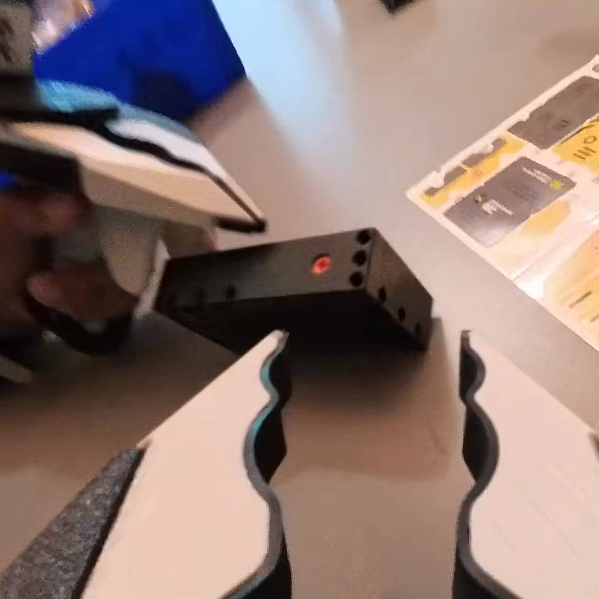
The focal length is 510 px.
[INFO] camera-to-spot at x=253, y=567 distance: 68 millimeters
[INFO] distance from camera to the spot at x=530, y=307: 197 millimeters
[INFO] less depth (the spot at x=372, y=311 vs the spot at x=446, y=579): The spot at x=446, y=579
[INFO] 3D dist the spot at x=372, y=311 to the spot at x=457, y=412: 49 millimeters
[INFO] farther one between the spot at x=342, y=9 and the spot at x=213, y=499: The spot at x=342, y=9
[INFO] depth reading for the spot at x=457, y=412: 182 millimeters
